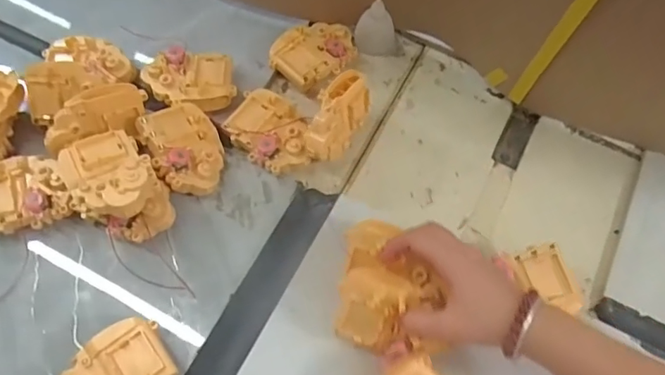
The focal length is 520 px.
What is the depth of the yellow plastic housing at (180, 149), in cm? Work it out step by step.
Opposite edges: (172, 105), (204, 195)
Real span ≈ 9.9 cm
Span in pixels = √((204 − 172)² + (195 − 105)²) = 96 px
Distance = focal length × real span / span in pixels = 520 × 9.9 / 96 = 53.6 cm
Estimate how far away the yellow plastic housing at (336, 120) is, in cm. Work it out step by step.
Opposite edges: (353, 69), (323, 160)
Real span ≈ 10.2 cm
Span in pixels = √((353 − 323)² + (160 − 69)²) = 96 px
Distance = focal length × real span / span in pixels = 520 × 10.2 / 96 = 55.2 cm
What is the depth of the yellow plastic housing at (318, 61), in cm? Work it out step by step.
Opposite edges: (273, 68), (347, 26)
Real span ≈ 10.1 cm
Span in pixels = √((347 − 273)² + (68 − 26)²) = 85 px
Distance = focal length × real span / span in pixels = 520 × 10.1 / 85 = 61.8 cm
